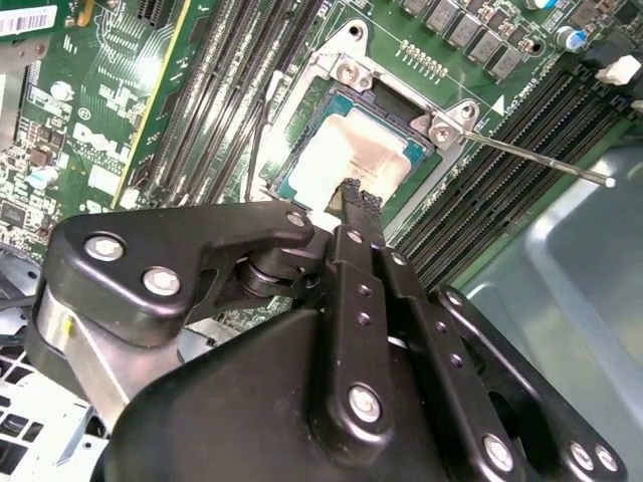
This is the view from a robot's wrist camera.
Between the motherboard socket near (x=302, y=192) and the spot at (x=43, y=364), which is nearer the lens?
The spot at (x=43, y=364)
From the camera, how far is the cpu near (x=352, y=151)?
16.7 cm
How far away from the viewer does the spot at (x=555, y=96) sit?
15.7 cm
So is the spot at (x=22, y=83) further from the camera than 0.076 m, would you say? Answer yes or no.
Yes
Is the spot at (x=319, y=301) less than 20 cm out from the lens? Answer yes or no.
Yes
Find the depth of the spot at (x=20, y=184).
19.2 cm
